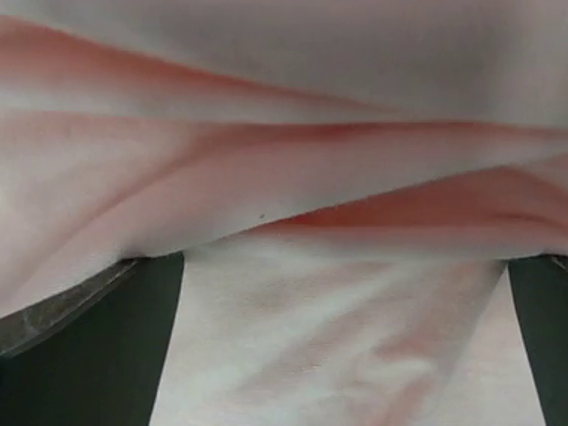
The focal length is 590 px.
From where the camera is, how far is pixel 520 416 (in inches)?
6.36

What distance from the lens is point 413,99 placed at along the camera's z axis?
0.394 feet

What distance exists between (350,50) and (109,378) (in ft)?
0.255

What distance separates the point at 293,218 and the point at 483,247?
0.148 feet

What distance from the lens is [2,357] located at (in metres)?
0.084

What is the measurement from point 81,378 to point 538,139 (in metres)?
0.100

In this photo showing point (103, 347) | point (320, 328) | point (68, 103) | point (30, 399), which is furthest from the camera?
point (320, 328)

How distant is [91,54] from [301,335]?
0.285 ft

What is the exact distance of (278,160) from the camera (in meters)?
0.132

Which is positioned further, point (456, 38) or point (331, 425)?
point (331, 425)

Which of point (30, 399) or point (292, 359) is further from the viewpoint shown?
point (292, 359)

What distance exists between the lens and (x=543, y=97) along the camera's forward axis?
0.115 meters

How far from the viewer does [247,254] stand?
14.9 centimetres

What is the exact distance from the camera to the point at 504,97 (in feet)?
0.383

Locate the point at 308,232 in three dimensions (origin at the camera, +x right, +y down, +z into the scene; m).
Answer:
(0.006, 0.005, 0.141)

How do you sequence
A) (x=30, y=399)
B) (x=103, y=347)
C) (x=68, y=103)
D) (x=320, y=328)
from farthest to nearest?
(x=320, y=328)
(x=68, y=103)
(x=103, y=347)
(x=30, y=399)

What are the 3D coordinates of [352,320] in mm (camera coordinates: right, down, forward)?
(18, 28, 155)

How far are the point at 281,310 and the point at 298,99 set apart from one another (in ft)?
0.192

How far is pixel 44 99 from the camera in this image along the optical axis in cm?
13.6

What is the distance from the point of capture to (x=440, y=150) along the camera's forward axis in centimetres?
12.6

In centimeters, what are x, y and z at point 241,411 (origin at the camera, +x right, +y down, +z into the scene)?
(-1.2, 5.7, 17.3)

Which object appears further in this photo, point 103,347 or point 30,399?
point 103,347

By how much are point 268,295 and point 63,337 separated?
6.6 cm
